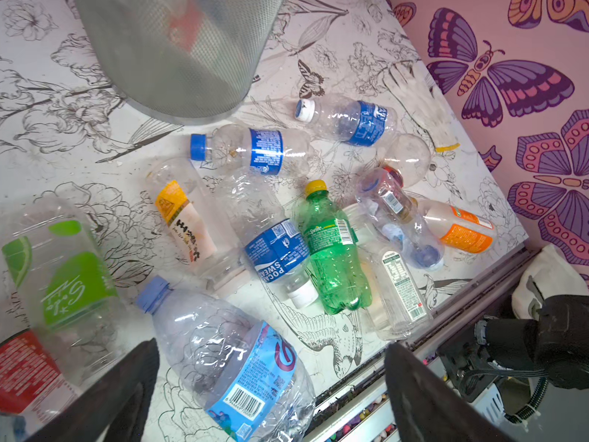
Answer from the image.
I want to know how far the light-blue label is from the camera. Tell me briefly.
Close to 23.5 centimetres.

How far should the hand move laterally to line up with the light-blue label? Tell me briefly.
Looks like 1.2 centimetres to the left.

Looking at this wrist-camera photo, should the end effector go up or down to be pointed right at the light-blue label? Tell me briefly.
Down, in the image.

